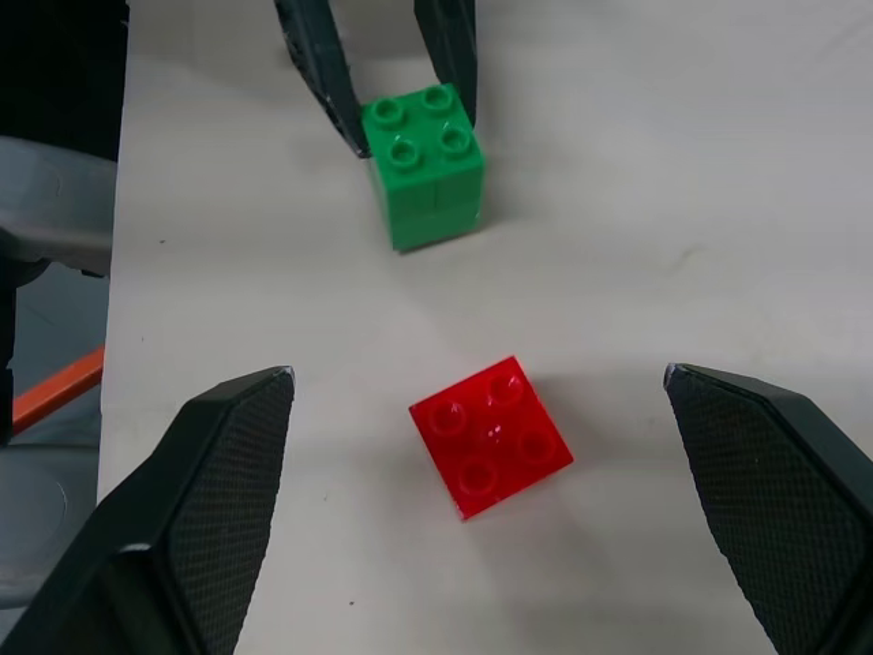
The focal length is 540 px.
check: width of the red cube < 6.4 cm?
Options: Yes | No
Yes
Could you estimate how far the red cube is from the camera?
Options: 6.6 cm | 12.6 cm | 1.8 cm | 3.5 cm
12.6 cm
